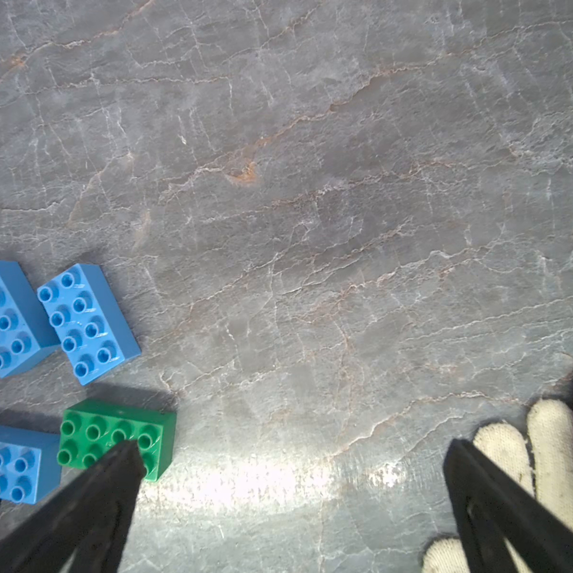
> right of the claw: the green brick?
no
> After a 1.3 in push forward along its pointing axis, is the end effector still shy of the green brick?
yes
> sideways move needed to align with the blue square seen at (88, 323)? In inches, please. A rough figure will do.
Best guess: 5 in left.
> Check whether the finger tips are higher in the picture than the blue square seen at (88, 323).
No.
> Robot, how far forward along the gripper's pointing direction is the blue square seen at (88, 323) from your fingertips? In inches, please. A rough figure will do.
4 in more.
